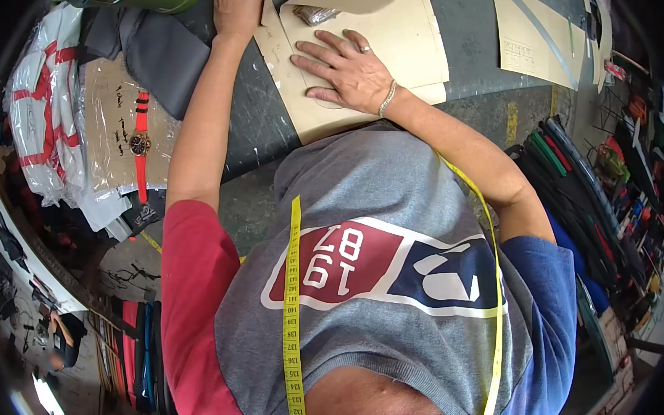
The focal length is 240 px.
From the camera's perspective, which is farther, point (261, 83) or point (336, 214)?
point (261, 83)

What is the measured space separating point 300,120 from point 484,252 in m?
0.344

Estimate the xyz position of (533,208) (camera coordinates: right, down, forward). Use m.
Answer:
(0.257, -0.002, 0.217)

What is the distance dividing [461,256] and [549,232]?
0.149 m

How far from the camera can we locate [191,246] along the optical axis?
20.8cm

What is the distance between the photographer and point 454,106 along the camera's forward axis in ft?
4.383

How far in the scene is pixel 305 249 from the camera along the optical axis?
0.745ft

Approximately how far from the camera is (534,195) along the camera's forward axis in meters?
0.227

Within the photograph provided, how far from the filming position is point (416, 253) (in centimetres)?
23.3

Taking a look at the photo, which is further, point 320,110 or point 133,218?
point 133,218

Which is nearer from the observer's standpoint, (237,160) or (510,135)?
(237,160)

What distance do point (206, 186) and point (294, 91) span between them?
208mm

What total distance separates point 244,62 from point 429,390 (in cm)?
45.9

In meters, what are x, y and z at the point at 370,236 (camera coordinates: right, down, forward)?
(0.039, 0.029, 0.236)

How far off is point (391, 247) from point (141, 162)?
0.490 meters

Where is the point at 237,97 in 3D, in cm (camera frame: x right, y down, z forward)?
(-15.9, -18.7, 34.4)

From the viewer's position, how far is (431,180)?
267 millimetres

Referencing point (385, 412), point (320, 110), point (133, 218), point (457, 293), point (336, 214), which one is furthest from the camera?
point (133, 218)

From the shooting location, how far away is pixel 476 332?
14.4 cm

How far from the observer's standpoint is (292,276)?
0.187 metres

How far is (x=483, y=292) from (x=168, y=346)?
0.979 ft

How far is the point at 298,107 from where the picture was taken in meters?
0.372

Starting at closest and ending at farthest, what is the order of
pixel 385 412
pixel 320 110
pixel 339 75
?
1. pixel 385 412
2. pixel 339 75
3. pixel 320 110
